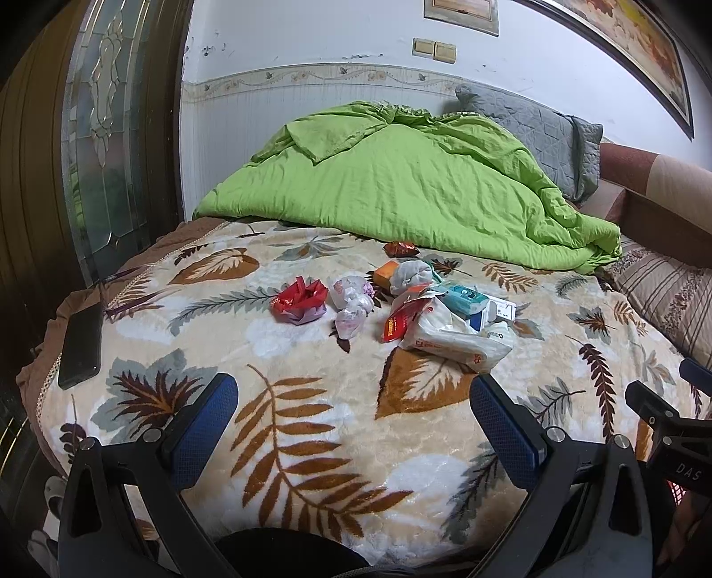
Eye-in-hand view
<question>For a 10 centimeters opening, is the red wrapper at pixel [300, 302] narrow enough? Answer in JSON.</question>
<answer>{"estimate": true}</answer>
<question>How far is it from the leaf-pattern blanket at pixel [357, 442] over to the red wrapper at pixel [300, 302] (centimeters)? Answer in JSON.</question>
<answer>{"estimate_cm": 17.0}</answer>
<question>I'm trying to tell which is farther from the camera, the leaf-pattern blanket or the red wrapper at pixel [300, 302]. Answer in JSON.</question>
<answer>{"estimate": "red wrapper"}</answer>
